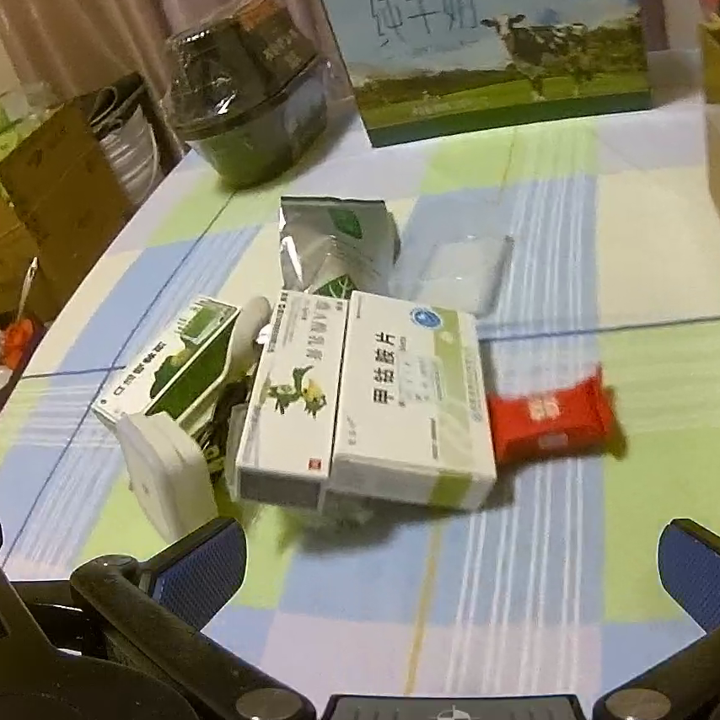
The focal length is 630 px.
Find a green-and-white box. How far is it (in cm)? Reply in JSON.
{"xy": [414, 434], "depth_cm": 27.7}
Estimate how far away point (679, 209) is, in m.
0.411
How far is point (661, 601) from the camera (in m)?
0.232
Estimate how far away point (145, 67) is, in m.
1.406
